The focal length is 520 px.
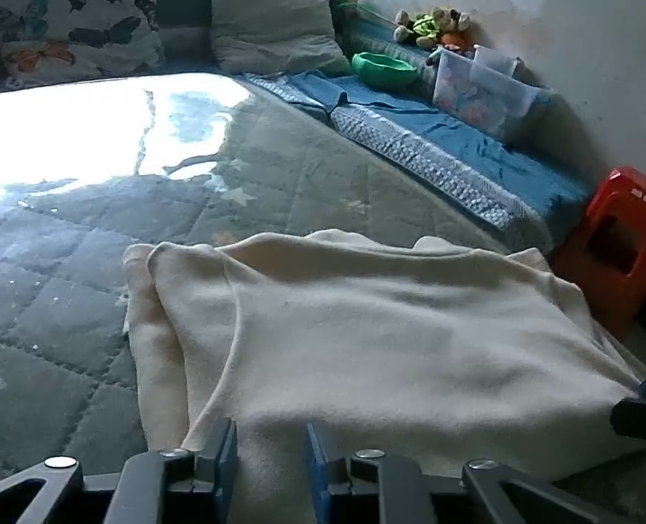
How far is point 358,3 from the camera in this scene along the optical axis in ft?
7.734

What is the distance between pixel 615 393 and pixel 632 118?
5.854 ft

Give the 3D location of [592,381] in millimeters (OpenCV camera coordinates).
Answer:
(141, 58, 237)

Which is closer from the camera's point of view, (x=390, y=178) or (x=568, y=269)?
(x=390, y=178)

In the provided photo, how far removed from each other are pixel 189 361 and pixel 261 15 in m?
2.021

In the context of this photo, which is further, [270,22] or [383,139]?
[270,22]

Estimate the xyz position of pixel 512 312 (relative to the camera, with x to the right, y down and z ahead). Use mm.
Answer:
(109, 27, 281)

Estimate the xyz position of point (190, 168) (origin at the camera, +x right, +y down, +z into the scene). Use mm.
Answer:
(-97, -71, 372)

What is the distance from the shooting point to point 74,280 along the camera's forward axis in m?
0.240

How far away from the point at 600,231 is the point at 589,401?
1.568 metres

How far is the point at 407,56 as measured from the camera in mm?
2050

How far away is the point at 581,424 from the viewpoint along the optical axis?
20.9 cm

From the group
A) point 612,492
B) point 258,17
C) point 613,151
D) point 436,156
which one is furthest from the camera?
point 258,17

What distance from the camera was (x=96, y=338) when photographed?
0.699 feet

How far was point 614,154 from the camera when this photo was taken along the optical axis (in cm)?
167.6

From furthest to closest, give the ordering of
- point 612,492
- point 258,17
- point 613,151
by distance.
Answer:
point 258,17 → point 613,151 → point 612,492

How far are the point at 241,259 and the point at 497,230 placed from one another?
119.5 cm

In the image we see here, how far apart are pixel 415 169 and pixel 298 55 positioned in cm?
79.0

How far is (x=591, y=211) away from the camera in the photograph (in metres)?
1.517

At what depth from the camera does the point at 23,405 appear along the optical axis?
0.171 meters

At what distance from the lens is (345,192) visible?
1.301ft

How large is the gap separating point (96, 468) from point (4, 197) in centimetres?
21.2
